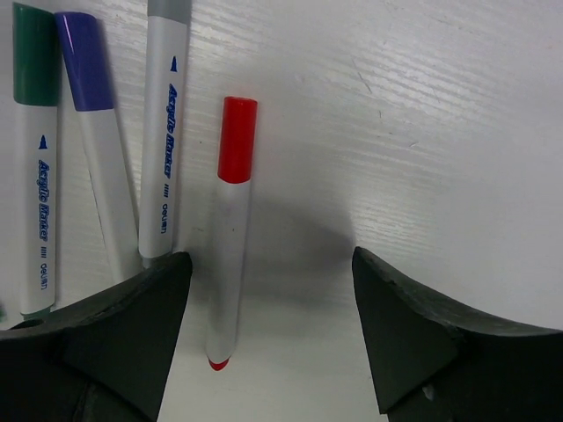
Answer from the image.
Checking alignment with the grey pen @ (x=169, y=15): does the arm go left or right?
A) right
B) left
B
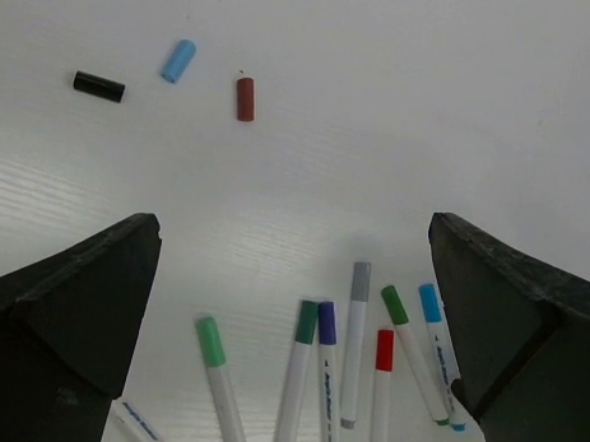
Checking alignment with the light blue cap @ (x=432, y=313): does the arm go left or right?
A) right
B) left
A
